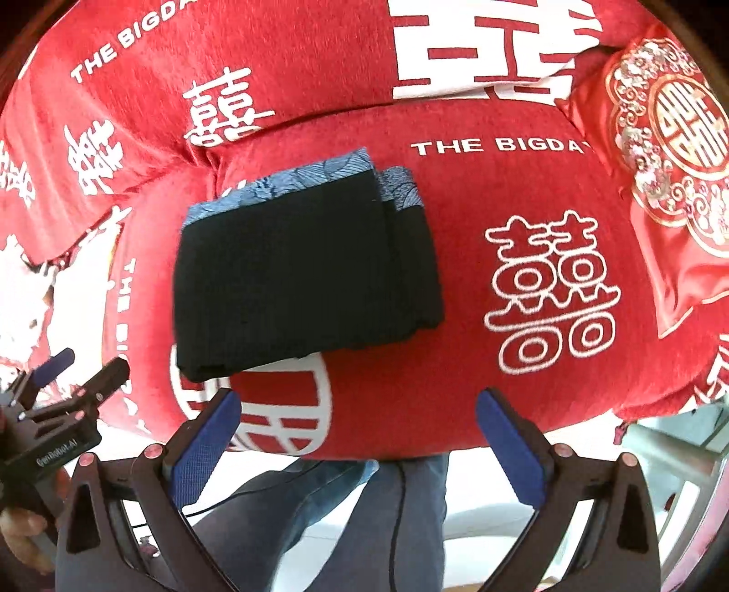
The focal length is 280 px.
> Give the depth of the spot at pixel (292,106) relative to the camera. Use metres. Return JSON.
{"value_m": 0.32}
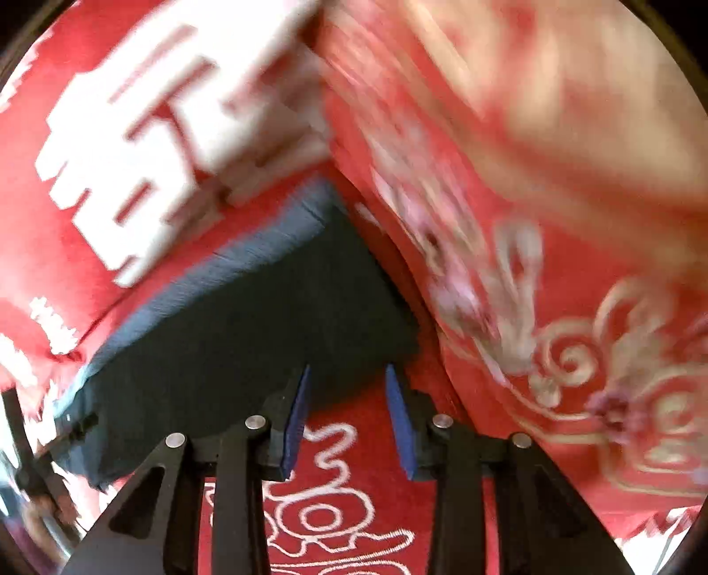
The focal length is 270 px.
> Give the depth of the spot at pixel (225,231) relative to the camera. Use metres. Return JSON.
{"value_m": 0.26}
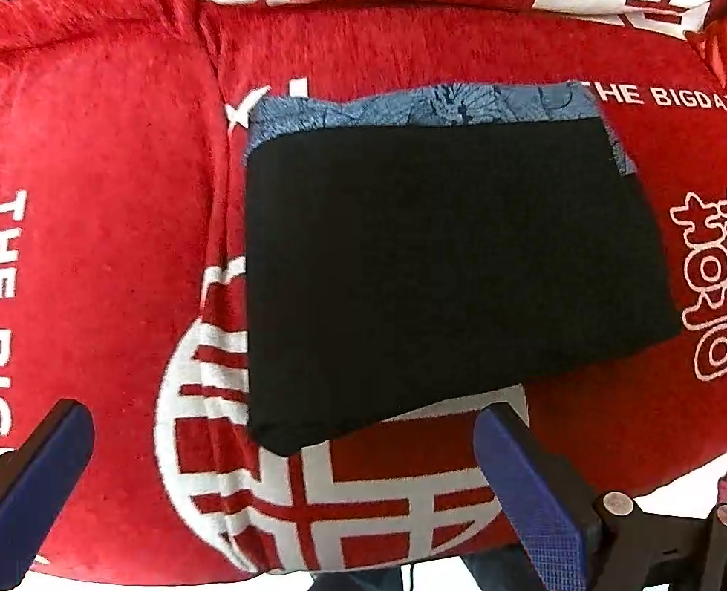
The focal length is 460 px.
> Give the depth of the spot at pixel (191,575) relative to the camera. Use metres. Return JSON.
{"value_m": 0.31}
